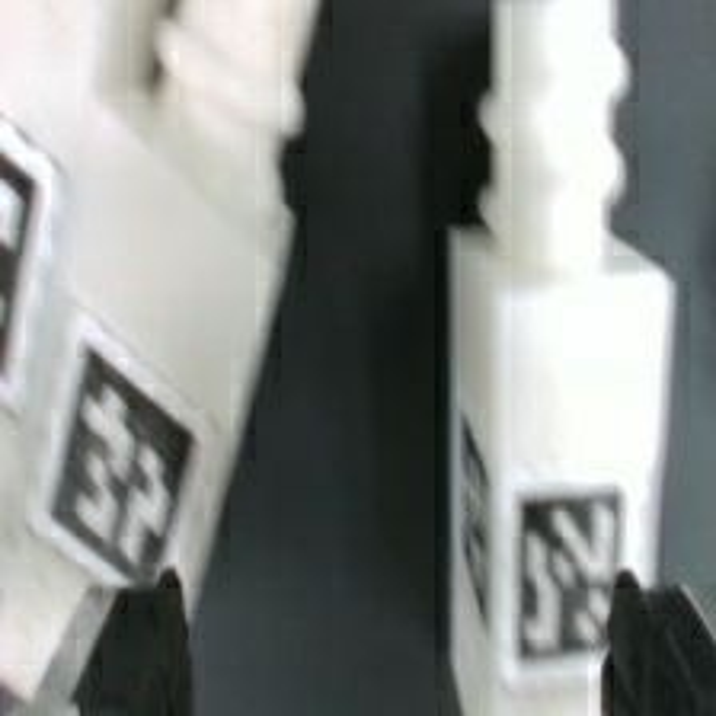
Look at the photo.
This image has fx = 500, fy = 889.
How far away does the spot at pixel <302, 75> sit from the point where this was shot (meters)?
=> 0.105 meters
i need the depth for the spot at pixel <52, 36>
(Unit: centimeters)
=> 8.0 centimeters
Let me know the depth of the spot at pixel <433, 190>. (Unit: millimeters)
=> 111 millimeters
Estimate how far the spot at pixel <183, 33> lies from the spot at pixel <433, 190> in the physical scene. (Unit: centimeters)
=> 5.3 centimeters
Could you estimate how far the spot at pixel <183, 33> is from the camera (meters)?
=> 0.086 meters
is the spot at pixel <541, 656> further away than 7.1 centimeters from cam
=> yes
